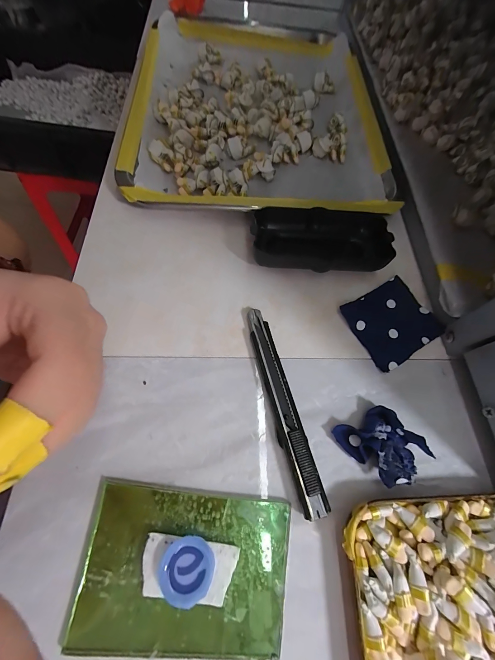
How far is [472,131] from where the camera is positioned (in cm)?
26.2

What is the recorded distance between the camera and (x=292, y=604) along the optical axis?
5.49 inches

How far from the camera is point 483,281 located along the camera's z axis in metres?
0.20

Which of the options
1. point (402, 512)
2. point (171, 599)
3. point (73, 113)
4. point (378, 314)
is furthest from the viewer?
point (73, 113)

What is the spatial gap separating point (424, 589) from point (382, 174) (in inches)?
12.28

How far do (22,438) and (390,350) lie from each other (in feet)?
0.70

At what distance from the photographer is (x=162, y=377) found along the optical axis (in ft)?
0.60

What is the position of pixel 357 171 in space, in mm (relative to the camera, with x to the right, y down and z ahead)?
(115, -166, 279)

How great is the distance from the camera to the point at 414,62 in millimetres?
304

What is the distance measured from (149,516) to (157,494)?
11 mm

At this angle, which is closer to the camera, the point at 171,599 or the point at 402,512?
the point at 171,599

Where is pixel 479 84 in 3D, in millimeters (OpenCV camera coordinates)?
(242, -256, 279)

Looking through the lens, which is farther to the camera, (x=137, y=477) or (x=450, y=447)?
(x=450, y=447)

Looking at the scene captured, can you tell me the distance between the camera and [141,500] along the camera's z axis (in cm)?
14.8

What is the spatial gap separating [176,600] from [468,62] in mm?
523

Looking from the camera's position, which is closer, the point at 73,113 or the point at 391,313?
the point at 391,313

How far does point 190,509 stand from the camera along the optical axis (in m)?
0.15

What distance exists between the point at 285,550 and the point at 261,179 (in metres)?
0.29

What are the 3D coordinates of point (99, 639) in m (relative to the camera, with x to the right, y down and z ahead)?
(-0.069, 0.144, 0.125)

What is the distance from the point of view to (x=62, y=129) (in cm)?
51.4

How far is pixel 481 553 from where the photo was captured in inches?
5.36

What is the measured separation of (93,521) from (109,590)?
0.104ft

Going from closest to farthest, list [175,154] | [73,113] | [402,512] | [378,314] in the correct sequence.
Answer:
[402,512], [378,314], [175,154], [73,113]
